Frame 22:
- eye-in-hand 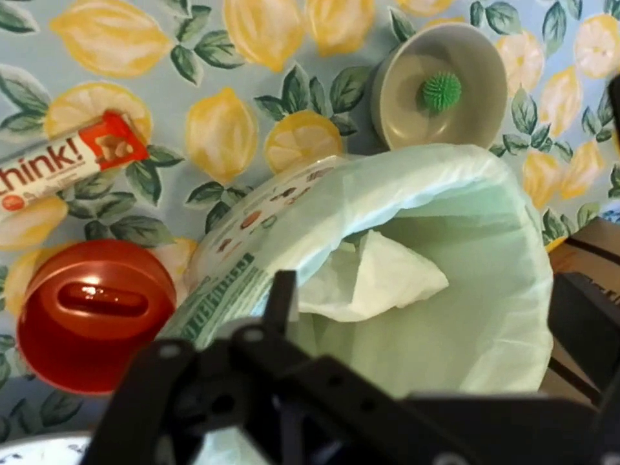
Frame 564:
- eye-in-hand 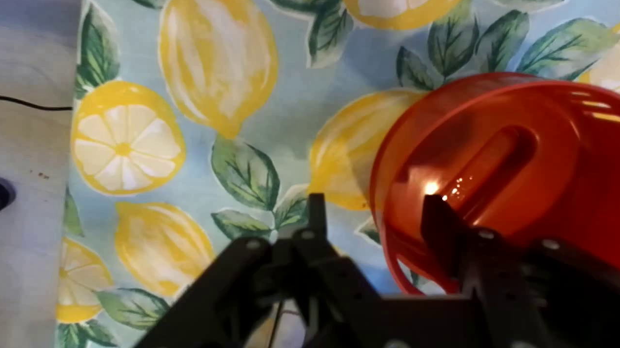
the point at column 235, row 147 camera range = 22.2 cm.
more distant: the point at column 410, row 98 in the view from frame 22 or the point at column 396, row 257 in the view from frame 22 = The point at column 410, row 98 in the view from frame 22.
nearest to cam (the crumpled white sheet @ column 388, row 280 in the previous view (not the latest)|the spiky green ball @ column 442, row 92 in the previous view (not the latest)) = The crumpled white sheet.
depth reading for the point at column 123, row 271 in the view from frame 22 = 44.0 cm.
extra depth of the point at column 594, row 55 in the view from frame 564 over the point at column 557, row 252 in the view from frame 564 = 7.9 cm.
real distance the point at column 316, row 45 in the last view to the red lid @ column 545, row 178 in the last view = 15.0 cm.
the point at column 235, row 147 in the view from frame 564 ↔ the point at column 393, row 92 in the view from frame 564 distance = 10.0 cm.
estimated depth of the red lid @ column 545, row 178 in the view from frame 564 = 20.1 cm.
